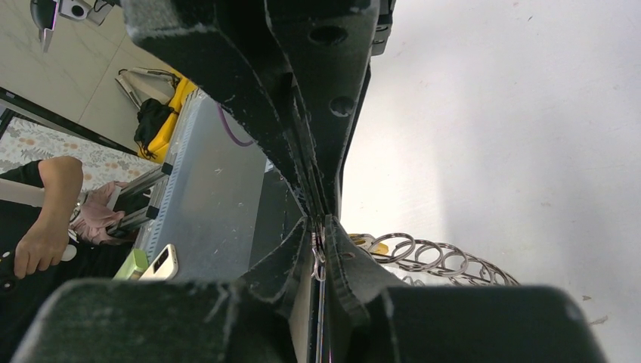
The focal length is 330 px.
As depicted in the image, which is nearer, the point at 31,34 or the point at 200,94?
the point at 200,94

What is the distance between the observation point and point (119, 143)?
247.7 cm

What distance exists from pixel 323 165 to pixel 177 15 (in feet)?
0.232

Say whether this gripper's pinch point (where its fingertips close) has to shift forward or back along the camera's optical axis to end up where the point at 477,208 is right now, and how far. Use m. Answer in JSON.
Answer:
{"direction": "forward", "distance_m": 0.163}

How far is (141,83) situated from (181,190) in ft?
7.198

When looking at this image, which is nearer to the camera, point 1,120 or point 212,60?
point 212,60

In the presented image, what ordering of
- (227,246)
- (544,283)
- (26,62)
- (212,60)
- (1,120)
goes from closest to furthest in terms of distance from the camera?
(212,60) < (544,283) < (227,246) < (1,120) < (26,62)

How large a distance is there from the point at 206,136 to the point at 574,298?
0.751 metres

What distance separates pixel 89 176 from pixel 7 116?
58.0cm

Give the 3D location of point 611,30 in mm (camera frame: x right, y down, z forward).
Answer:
(274, -144, 305)

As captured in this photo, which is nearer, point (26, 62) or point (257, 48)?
point (257, 48)

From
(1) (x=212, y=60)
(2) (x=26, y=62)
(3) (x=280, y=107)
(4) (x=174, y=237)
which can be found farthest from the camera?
(2) (x=26, y=62)

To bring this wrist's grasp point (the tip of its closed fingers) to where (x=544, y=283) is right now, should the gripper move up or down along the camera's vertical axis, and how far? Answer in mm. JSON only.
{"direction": "down", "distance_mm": 60}

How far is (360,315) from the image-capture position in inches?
1.74

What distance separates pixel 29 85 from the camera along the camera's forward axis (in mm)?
2154

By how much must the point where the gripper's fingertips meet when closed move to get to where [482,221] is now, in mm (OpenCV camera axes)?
(153, 18, 155)

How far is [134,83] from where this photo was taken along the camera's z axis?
2496mm

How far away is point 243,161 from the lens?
628mm

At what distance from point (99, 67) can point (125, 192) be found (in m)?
2.084

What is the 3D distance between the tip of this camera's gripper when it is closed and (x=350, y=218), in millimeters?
258

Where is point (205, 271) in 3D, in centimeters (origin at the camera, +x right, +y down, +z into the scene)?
(-19.5, 14.8, 55.1)

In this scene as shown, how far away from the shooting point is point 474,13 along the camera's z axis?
16.53 inches

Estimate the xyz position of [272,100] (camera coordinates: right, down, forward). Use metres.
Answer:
(-0.013, -0.023, 0.090)

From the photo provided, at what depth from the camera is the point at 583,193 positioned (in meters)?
0.264

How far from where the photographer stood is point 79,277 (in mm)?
836

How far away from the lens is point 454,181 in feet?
1.112
